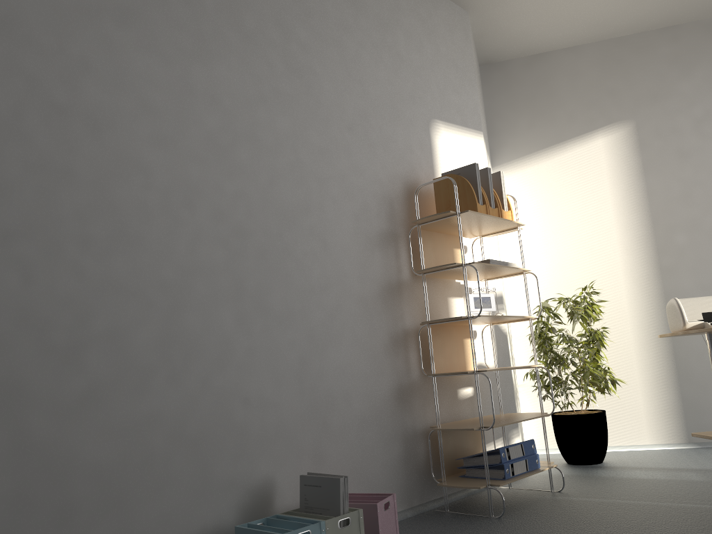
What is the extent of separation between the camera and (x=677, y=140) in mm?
4414

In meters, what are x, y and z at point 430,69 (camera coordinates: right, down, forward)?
(0.45, -1.17, 3.67)

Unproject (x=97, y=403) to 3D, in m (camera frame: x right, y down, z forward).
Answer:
(-0.80, 0.42, 1.91)

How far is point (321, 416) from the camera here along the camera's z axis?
2.57m

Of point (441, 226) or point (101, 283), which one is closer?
point (101, 283)

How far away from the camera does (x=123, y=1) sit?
2.22m

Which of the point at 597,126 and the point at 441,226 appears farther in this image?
the point at 597,126

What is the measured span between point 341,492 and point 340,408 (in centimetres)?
55

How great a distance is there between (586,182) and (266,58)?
281 centimetres

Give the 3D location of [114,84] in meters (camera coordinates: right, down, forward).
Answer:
(-0.84, -0.63, 2.14)

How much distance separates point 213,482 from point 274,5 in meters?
2.04

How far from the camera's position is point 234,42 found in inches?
101

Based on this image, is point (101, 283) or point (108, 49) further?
point (108, 49)

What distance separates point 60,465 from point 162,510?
1.22 feet

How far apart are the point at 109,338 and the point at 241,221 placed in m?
0.71

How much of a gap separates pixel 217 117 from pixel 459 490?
2166 mm

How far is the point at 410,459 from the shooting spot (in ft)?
9.60

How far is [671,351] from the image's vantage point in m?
4.23

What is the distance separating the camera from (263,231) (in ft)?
8.25

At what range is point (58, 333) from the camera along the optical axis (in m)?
1.86

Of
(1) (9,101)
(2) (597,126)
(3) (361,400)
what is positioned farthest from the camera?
(2) (597,126)

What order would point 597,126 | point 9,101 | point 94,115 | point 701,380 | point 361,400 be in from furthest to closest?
1. point 597,126
2. point 701,380
3. point 361,400
4. point 94,115
5. point 9,101

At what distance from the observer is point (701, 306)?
2794 mm
